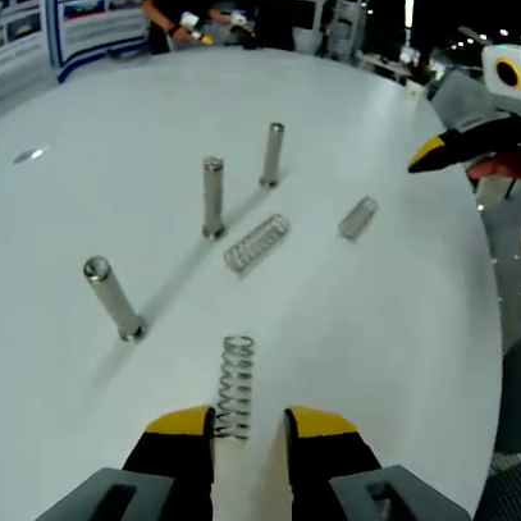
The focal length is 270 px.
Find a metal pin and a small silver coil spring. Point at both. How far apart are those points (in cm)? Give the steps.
Metal pin: at (131, 325), depth ≈ 12.9 cm
Small silver coil spring: at (233, 412), depth ≈ 12.2 cm
Offset across the image ≈ 6.7 cm
Depth offset = 12.9 - 12.2 = 0.7 cm
Distance = √(offset across the image² + depth offset²) = √(6.7² + 0.7²) = 6.7 cm
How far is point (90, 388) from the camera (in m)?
0.120
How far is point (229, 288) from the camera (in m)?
0.164
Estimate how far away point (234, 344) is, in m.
0.143
